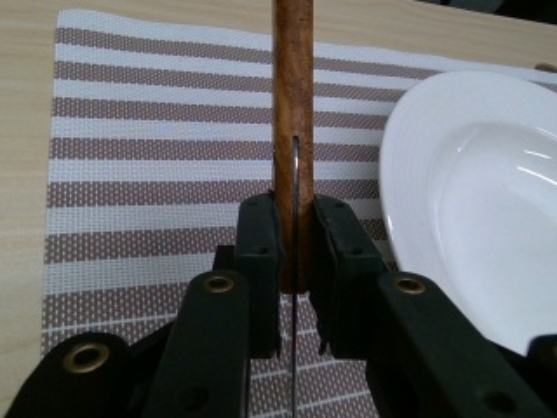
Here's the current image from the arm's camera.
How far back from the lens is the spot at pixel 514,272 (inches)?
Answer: 7.4 in
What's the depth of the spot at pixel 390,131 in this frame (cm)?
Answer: 16.7 cm
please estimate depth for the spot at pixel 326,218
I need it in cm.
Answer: 9.3 cm
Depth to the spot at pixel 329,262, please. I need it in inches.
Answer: 3.3 in
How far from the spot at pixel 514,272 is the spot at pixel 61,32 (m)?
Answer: 0.254 m
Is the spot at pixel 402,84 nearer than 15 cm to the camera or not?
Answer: No
